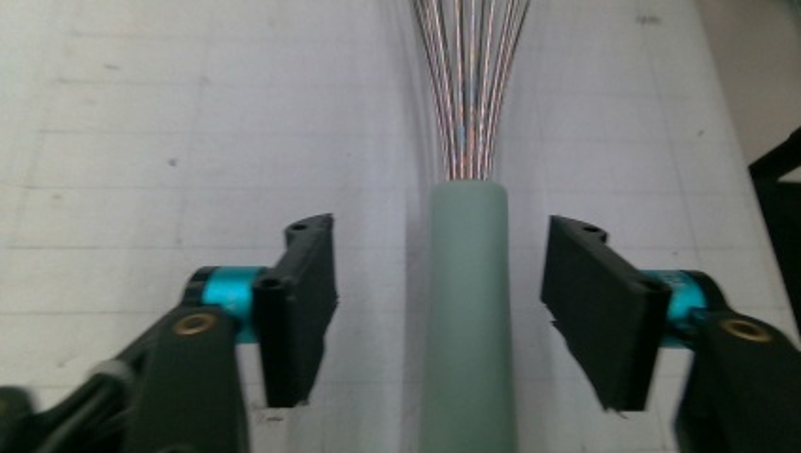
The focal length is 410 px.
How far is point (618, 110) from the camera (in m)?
0.15
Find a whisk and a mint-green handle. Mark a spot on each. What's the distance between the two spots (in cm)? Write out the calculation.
Whisk: at (477, 291), depth ≈ 10.1 cm
Mint-green handle: at (469, 389), depth ≈ 9.6 cm
Offset in the image plane ≈ 2.2 cm
Depth offset = 10.1 - 9.6 = 0.5 cm
Distance = √(offset in the image plane² + depth offset²) = √(2.2² + 0.5²) = 2.3 cm
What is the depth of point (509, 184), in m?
0.14
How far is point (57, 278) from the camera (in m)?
0.12
